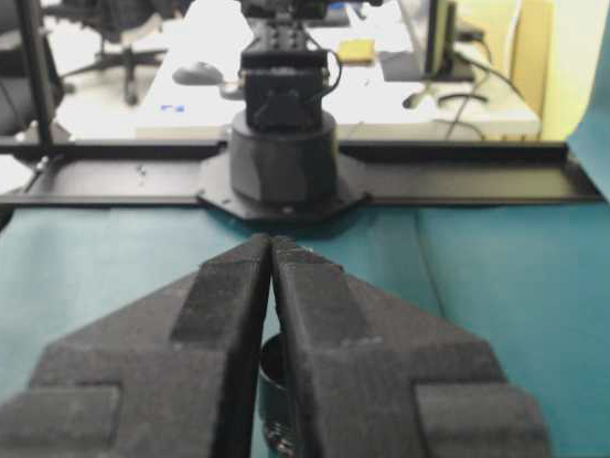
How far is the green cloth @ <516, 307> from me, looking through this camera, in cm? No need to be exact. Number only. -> 60
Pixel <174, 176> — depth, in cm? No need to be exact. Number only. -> 82
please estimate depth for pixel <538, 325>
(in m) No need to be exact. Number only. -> 0.58
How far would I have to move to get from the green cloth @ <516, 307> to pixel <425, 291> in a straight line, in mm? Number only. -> 75
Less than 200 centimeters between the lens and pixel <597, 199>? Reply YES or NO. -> YES
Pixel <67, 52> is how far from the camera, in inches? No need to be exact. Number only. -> 143
